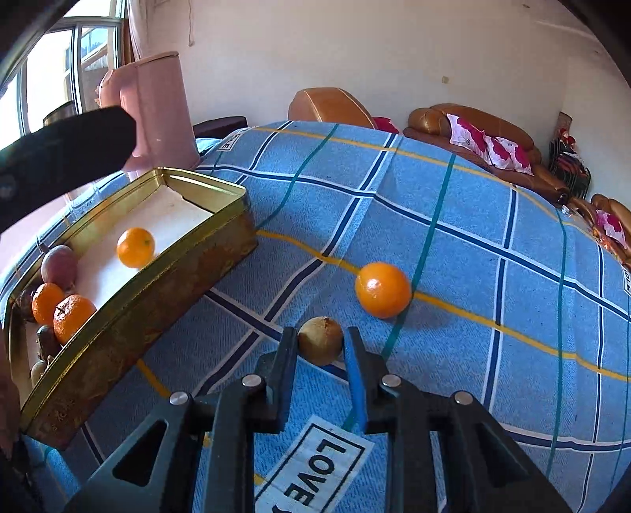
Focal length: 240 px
Find the depth of pixel 273,392.
(A) 4.6 cm
(B) 3.1 cm
(C) 7.0 cm
(D) 2.0 cm
=> (C) 7.0 cm
What is the depth value of pixel 294,256?
(A) 12.0 cm
(B) 19.5 cm
(C) 31.9 cm
(D) 7.3 cm
=> (B) 19.5 cm
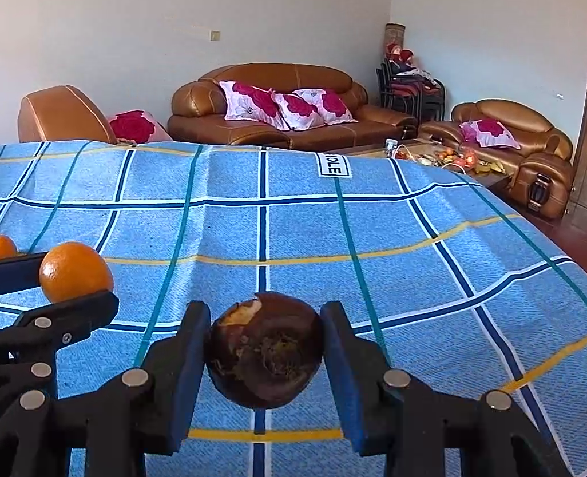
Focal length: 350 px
Find the depth of pixel 455,356.
(A) 4.6 cm
(B) 20.2 cm
(C) 9.7 cm
(D) 2.2 cm
=> (B) 20.2 cm
What is the depth value of pixel 279,140?
(A) 119.5 cm
(B) 414.2 cm
(C) 222.5 cm
=> (C) 222.5 cm
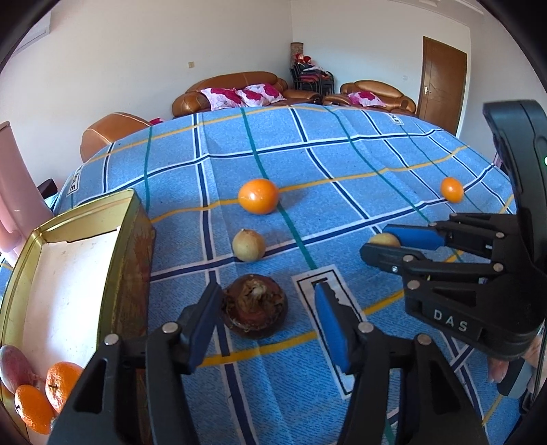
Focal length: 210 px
Find the depth of pixel 244,333.
(A) 51.2 cm
(B) 23.6 cm
(C) 10.9 cm
=> (C) 10.9 cm
What is the depth value of pixel 169,87?
(A) 357.7 cm
(B) 1350.6 cm
(C) 184.1 cm
(D) 695.1 cm
=> (C) 184.1 cm
